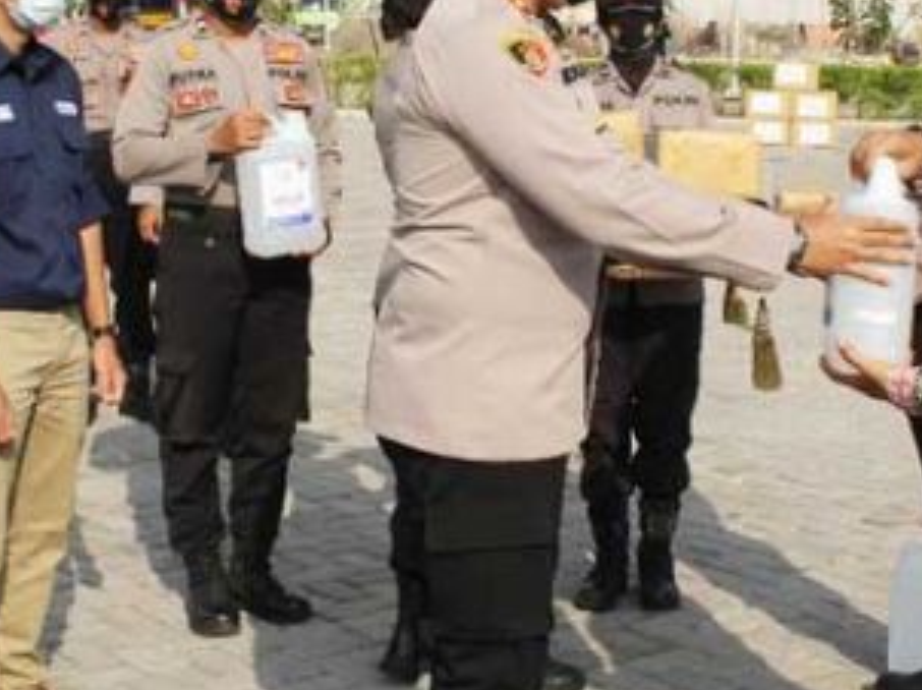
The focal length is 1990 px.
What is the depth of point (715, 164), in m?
5.188
